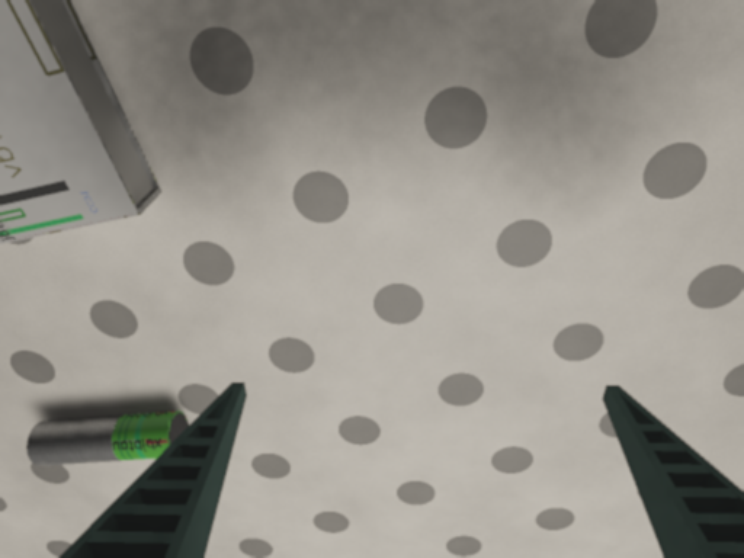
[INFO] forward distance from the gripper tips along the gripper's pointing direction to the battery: 5.0 cm
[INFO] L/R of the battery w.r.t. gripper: left
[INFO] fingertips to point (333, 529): 18.8 cm
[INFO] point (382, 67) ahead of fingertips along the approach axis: 6.4 cm
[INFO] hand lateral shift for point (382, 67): 1.3 cm left
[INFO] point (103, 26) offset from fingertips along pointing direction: 6.6 cm
